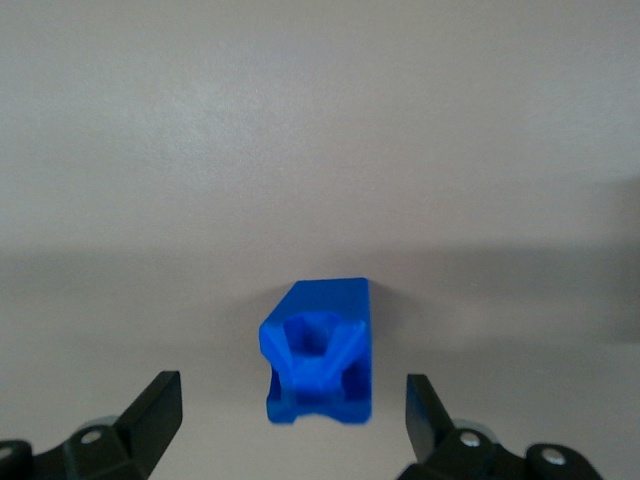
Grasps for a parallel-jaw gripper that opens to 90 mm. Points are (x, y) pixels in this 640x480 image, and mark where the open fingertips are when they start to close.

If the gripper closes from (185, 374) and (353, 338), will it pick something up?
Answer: No

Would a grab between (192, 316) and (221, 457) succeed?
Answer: No

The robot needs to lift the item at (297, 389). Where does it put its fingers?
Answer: [[250, 355], [394, 347]]

